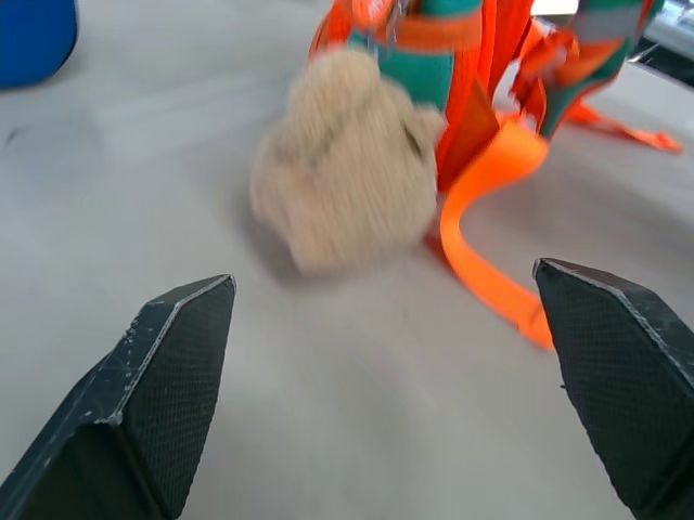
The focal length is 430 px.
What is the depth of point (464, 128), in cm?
20.4
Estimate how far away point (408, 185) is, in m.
0.160
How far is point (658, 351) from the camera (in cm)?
6.3
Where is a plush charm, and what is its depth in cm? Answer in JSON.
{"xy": [343, 184], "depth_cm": 15.7}
